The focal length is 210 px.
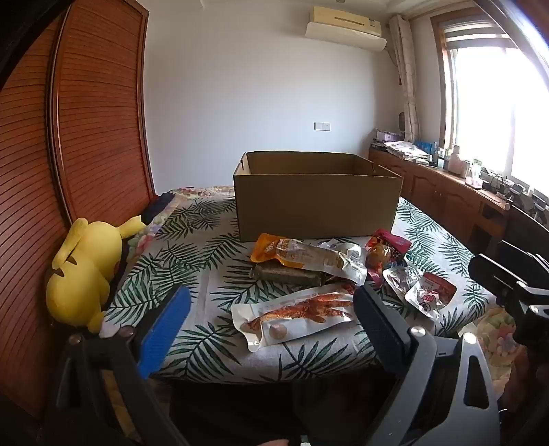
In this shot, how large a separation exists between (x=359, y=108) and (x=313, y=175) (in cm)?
220.6

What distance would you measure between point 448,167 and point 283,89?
5.632 ft

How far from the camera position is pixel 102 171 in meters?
0.684

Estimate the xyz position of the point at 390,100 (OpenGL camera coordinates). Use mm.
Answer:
(1378, 1494, -1859)

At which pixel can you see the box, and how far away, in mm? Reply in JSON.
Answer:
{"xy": [317, 202], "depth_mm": 342}

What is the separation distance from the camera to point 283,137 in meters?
2.042

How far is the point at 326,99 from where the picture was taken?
6.111ft

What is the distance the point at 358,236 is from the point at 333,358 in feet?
0.852

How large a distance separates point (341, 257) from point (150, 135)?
7.768 ft

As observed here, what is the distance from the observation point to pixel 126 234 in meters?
0.598

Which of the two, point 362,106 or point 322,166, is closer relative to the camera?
point 322,166

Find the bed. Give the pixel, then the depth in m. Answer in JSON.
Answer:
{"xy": [192, 247], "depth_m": 0.358}

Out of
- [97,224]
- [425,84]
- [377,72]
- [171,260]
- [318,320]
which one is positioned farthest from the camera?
[377,72]

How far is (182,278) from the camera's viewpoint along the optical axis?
28.7cm

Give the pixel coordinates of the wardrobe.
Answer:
(86, 120)

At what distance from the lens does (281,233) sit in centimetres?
37.0

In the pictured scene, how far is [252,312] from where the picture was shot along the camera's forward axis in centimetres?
23.1

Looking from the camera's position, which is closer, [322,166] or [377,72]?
[322,166]

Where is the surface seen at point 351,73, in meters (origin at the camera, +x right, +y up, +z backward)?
(0.855, 1.674, -1.710)

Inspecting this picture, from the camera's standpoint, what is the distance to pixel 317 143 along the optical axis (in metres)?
2.099
